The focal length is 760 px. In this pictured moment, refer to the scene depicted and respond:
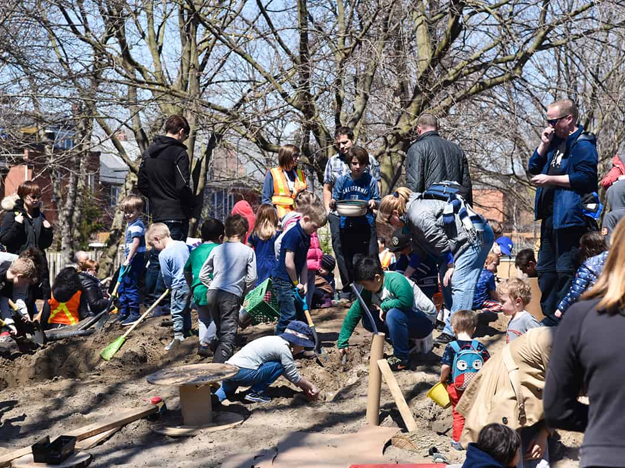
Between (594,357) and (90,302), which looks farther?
(90,302)

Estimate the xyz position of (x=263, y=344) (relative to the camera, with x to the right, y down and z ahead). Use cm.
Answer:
(-41, 93, 641)

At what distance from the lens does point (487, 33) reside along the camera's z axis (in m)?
10.2

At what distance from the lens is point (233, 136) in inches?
413

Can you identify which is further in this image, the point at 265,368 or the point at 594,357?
the point at 265,368

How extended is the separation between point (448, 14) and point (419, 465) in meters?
7.10

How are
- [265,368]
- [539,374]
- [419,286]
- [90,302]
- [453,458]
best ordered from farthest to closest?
1. [90,302]
2. [419,286]
3. [265,368]
4. [453,458]
5. [539,374]

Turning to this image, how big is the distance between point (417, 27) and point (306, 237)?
4743 mm

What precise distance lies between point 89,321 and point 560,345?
7.93 metres

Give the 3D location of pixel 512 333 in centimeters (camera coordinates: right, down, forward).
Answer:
(146, 73, 560)

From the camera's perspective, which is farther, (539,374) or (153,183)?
(153,183)

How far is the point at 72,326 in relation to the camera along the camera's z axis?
31.7 feet

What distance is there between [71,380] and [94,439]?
1.90 m

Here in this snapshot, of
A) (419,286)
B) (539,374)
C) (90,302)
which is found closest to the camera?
(539,374)

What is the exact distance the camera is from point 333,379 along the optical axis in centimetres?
697

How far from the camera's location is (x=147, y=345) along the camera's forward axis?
8260 mm

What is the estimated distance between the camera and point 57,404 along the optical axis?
685 centimetres

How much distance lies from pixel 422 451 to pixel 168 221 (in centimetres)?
405

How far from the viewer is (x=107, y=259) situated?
1706 centimetres

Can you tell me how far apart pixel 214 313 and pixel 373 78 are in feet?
16.3

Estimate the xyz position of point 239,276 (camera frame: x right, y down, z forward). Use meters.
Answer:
(-0.66, 0.39, 6.96)

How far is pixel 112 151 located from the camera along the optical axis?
13489 millimetres

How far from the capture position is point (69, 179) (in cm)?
1763
